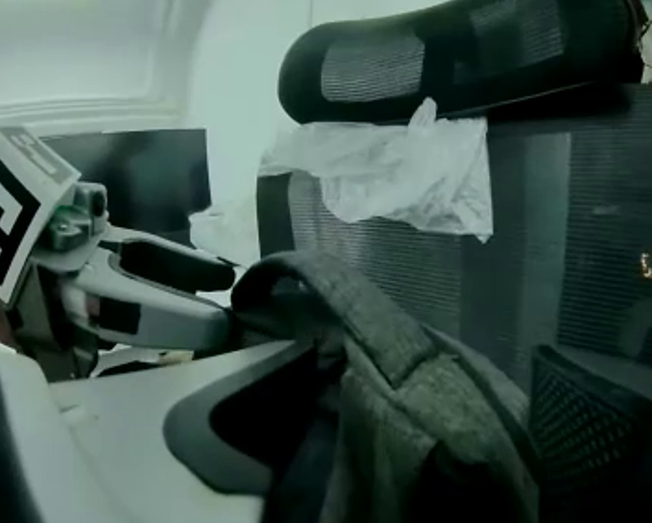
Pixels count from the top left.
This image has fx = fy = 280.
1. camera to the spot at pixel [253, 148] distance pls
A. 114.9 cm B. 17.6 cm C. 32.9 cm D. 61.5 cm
A. 114.9 cm
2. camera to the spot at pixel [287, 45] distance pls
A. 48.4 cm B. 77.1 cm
B. 77.1 cm
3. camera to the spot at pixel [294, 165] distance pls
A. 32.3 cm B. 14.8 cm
A. 32.3 cm
